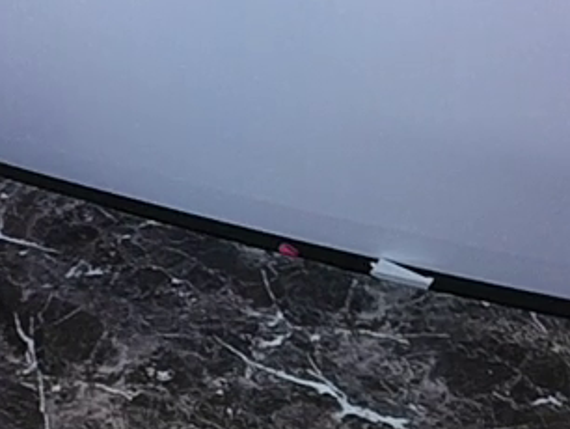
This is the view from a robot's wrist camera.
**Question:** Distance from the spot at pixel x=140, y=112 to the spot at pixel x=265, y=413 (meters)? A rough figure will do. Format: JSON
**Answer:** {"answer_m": 0.33}

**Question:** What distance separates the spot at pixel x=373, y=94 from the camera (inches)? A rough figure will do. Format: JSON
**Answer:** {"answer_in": 20}

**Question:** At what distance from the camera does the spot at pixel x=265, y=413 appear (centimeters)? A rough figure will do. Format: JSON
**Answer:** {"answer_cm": 54}

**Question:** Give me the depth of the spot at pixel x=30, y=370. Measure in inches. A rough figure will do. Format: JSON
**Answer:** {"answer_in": 23}

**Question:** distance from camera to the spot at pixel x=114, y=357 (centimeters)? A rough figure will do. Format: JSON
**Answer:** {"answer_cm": 59}

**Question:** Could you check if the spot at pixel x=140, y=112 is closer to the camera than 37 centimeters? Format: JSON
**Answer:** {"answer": false}

